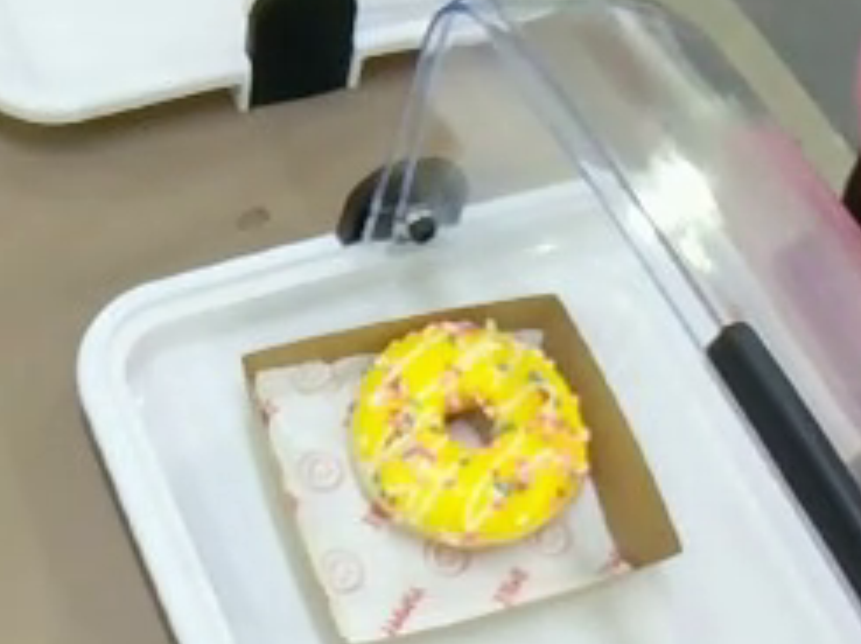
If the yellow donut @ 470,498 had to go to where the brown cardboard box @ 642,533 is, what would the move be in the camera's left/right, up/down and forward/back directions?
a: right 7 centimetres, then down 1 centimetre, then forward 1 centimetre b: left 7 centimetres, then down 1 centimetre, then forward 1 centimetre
a: right 7 centimetres, then down 1 centimetre, then forward 1 centimetre
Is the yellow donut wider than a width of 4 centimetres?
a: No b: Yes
b: Yes
